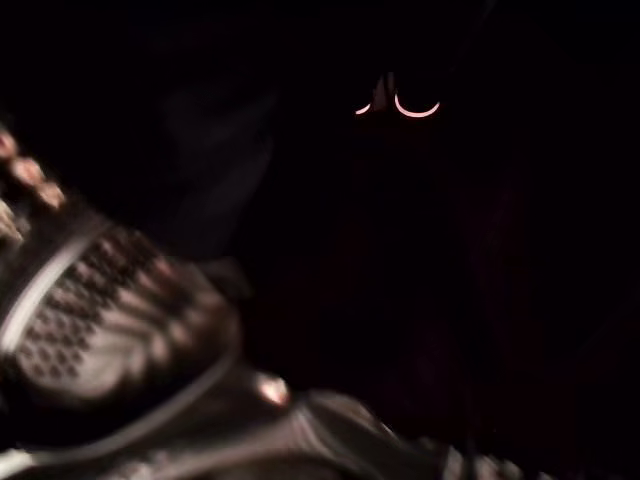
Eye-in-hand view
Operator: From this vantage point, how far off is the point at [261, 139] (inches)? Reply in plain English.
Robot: The estimated depth of the point at [261, 139] from the camera is 3.7 inches.
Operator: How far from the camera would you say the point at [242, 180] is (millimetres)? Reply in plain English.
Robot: Relative to the camera, the point at [242, 180] sits at a depth of 98 millimetres.
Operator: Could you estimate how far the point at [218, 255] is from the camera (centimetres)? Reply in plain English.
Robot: Seen from the camera, the point at [218, 255] lies at a depth of 10.9 centimetres.
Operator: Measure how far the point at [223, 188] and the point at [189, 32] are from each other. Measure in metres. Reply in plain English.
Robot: Straight-line distance, the point at [223, 188] to the point at [189, 32]: 0.040 metres.
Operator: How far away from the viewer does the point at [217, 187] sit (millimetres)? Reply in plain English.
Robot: Seen from the camera, the point at [217, 187] lies at a depth of 98 millimetres.
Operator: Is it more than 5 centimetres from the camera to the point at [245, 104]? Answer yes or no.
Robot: yes
